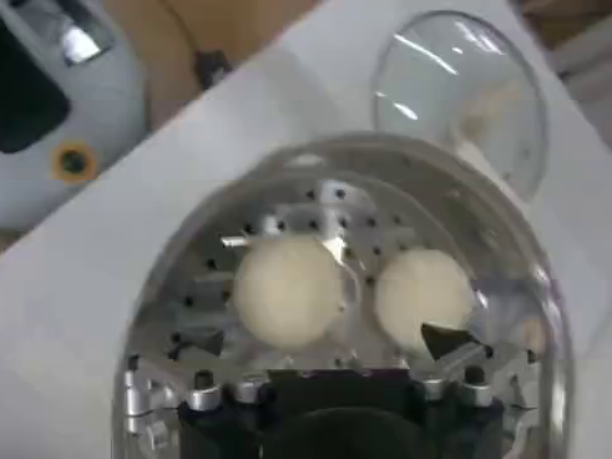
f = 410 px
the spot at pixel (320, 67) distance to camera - 19.5 in
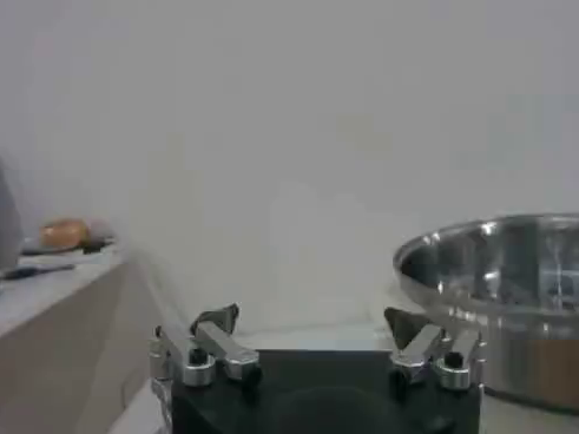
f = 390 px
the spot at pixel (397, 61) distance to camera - 26.9 in
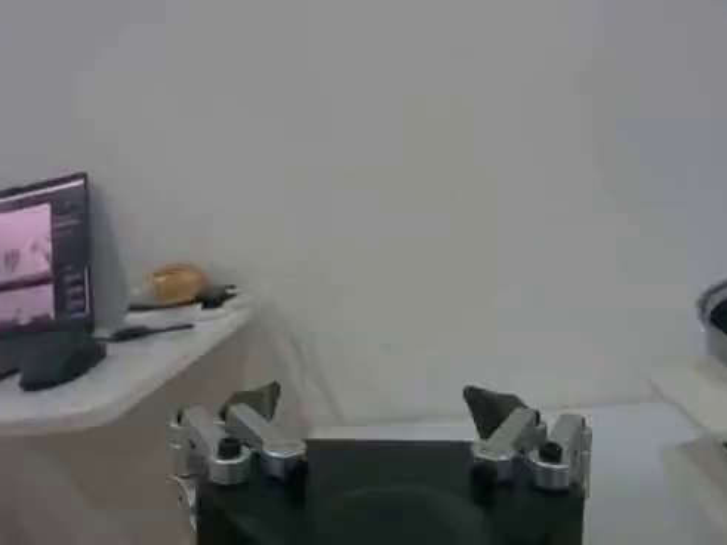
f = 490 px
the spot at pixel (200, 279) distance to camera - 27.7 in
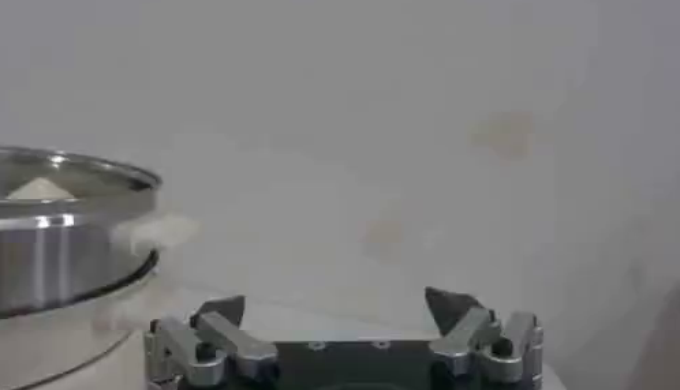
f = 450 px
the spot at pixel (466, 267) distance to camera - 27.1 in
